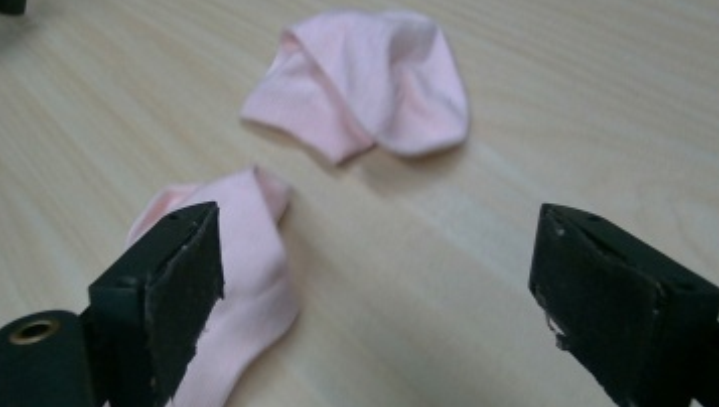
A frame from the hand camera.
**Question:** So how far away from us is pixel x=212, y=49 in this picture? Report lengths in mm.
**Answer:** It's roughly 249 mm from the lens.

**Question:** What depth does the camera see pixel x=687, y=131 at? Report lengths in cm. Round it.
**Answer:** Somewhere near 19 cm.

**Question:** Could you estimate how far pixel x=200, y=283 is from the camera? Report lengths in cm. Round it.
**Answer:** 8 cm.

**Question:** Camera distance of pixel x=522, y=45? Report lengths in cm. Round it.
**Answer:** Around 23 cm.

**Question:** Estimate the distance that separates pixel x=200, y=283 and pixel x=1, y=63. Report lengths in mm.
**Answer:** 289 mm

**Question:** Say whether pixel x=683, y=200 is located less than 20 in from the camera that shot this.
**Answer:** yes

